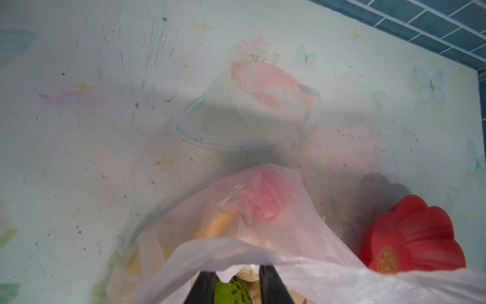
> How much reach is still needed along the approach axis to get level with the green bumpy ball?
Approx. 0.055 m.
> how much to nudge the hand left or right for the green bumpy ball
Left by 0.004 m.
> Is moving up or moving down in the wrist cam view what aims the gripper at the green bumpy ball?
Down.
